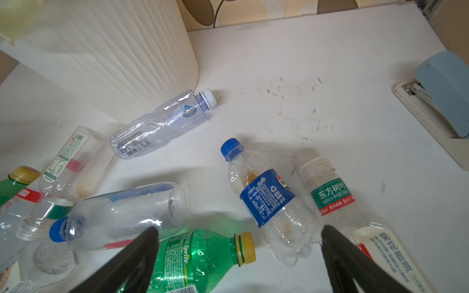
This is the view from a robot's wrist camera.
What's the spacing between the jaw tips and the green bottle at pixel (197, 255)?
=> 11.3 cm
